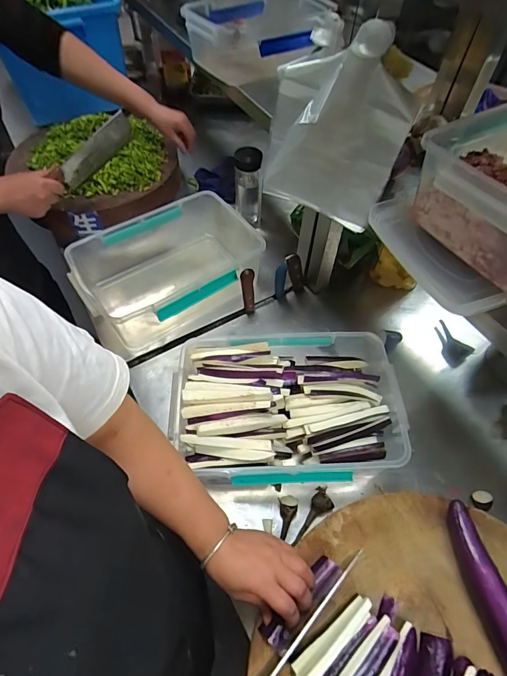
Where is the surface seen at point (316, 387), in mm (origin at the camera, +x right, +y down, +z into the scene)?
(112, 89, 679)

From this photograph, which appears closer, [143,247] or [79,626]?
[79,626]

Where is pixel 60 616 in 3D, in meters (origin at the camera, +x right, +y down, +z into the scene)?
(-0.099, 0.142, 0.194)

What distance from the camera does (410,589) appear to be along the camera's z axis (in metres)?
0.517

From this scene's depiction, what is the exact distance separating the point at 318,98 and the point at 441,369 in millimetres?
610

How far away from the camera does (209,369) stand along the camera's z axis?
2.203 ft

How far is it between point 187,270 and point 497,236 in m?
0.666

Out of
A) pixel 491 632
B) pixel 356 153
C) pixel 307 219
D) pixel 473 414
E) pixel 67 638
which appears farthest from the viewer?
pixel 307 219

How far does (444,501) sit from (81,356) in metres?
0.553

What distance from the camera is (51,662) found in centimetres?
18.4

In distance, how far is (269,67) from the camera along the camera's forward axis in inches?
30.76

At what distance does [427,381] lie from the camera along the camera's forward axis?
80.3 centimetres

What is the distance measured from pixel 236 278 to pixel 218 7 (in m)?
0.600

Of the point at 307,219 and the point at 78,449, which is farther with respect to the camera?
the point at 307,219

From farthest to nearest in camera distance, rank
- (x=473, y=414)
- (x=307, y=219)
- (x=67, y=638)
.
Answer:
(x=307, y=219), (x=473, y=414), (x=67, y=638)

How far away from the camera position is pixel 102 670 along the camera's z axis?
207 mm

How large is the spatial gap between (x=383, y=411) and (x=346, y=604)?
0.934 feet

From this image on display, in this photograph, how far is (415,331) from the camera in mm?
894

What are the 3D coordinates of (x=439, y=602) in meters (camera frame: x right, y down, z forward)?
(0.250, 0.356, 0.513)

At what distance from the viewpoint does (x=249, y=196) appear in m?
1.023

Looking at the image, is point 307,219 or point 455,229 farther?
point 307,219

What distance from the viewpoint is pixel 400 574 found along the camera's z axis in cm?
52.7

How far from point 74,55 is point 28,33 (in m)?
0.116
